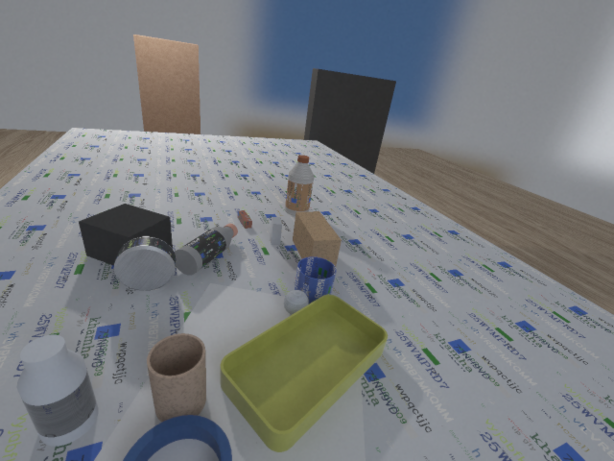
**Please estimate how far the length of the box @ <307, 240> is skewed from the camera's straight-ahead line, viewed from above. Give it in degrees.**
21°.

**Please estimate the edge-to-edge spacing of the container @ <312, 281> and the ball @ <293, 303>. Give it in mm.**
8mm.

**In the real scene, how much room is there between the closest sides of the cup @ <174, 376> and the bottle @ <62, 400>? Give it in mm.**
54mm.

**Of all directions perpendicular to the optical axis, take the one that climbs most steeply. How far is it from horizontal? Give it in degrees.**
63°.

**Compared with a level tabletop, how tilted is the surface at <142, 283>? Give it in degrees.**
90°.

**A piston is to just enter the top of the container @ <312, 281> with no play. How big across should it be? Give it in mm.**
64mm.

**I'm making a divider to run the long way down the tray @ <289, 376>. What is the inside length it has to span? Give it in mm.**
208mm.

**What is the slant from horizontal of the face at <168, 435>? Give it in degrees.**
89°.

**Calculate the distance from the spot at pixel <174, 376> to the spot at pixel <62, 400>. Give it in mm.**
94mm.

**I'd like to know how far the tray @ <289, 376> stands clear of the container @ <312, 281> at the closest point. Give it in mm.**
11mm.

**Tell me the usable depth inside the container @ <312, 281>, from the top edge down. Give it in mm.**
48mm.

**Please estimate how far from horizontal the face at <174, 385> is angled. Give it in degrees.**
90°.

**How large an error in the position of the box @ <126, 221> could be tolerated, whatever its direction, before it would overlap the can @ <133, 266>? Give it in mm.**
20mm.

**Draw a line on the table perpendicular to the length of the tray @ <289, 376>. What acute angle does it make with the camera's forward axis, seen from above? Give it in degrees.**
46°.

